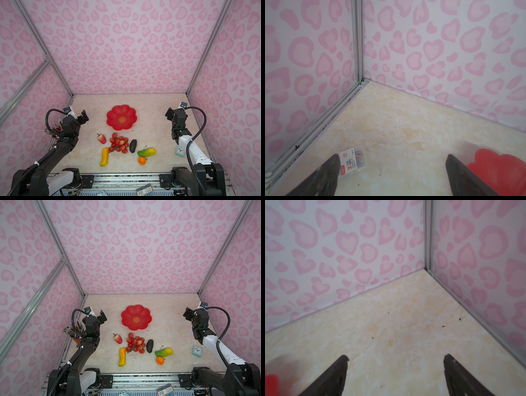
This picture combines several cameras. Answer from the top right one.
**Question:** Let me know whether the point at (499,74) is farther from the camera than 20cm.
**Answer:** yes

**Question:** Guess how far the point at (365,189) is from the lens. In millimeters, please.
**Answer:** 236mm from the camera.

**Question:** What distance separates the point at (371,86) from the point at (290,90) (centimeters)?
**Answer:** I'd say 27.3cm.

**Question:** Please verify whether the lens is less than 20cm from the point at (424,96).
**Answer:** no

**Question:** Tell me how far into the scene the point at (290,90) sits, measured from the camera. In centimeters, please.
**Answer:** About 27.4cm from the camera.

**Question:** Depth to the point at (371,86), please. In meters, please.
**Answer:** 0.496m or so.

